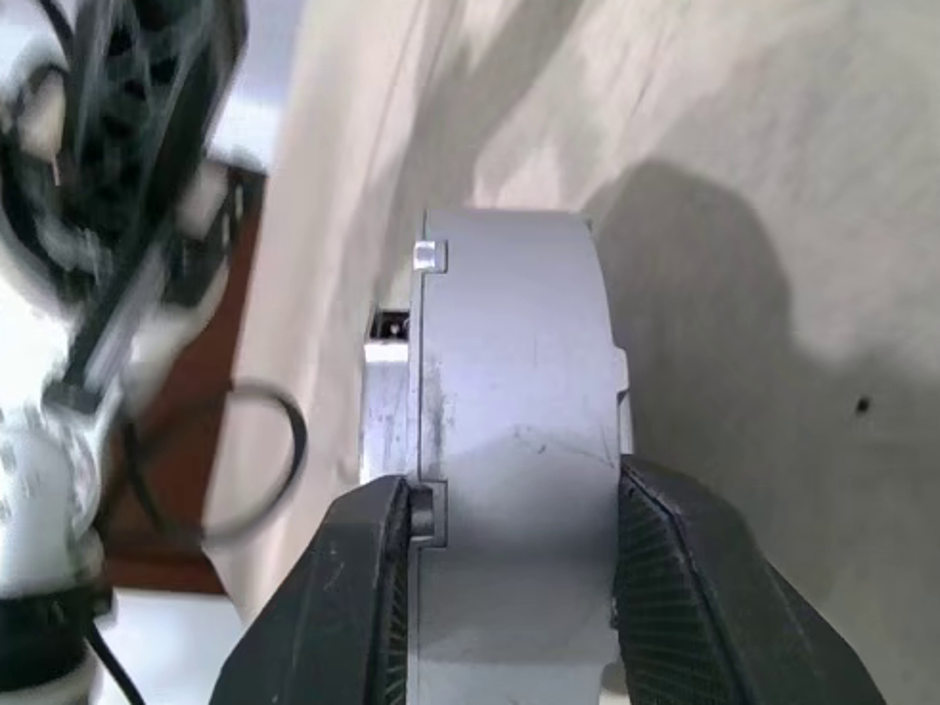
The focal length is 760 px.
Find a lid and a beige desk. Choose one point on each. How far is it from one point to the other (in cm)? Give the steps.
Lid: pixel (514, 445), depth ≈ 9.2 cm
Beige desk: pixel (868, 194), depth ≈ 10.4 cm
Gap in the image plane ≈ 6.1 cm
Depth gap = 10.4 - 9.2 = 1.2 cm
Distance = √(gap in the image plane² + depth gap²) = √(6.1² + 1.2²) = 6.2 cm
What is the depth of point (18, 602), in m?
0.240
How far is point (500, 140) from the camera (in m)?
0.220
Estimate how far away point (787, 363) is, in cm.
11.4
